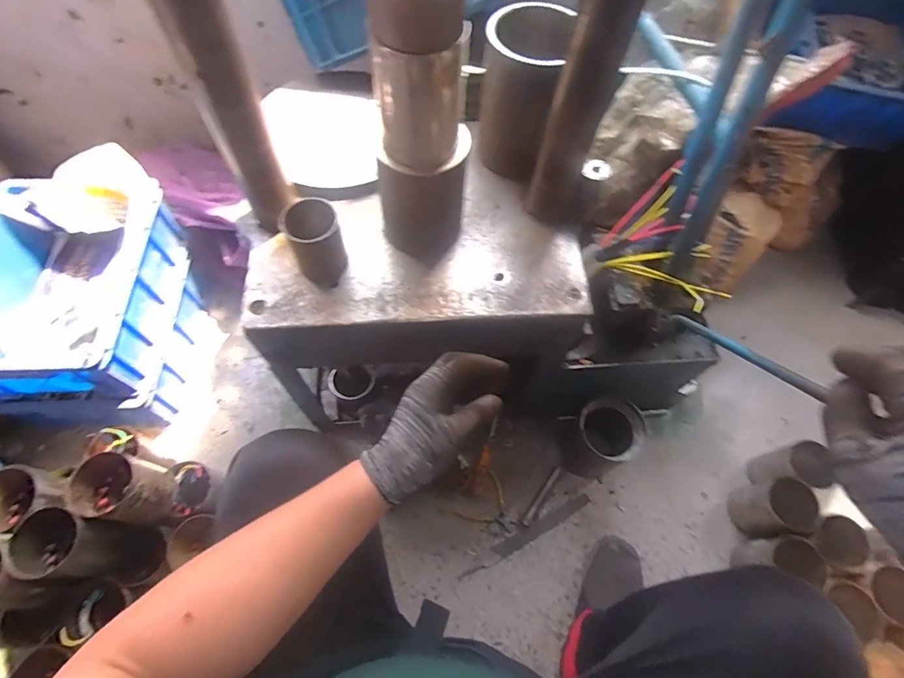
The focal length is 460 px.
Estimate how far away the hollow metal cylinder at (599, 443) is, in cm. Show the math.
Edge pixels: (567, 440), (644, 440)
Actual size ≈ 15.3 cm
Apparent size = 644 - 567 = 77 px
Distance = focal length * actual size / apparent size = 460 * 15.3 / 77 = 91.4 cm
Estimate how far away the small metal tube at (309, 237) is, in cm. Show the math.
Edge pixels: (295, 200), (337, 285)
Actual size ≈ 12.4 cm
Apparent size = sqrt((337 - 295)^2 + (285 - 200)^2) = 95 px
Distance = focal length * actual size / apparent size = 460 * 12.4 / 95 = 60.0 cm
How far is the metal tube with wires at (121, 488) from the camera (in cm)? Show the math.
Edge pixels: (68, 481), (175, 495)
Actual size ≈ 17.3 cm
Apparent size = sqrt((175 - 68)^2 + (495 - 481)^2) = 108 px
Distance = focal length * actual size / apparent size = 460 * 17.3 / 108 = 73.7 cm
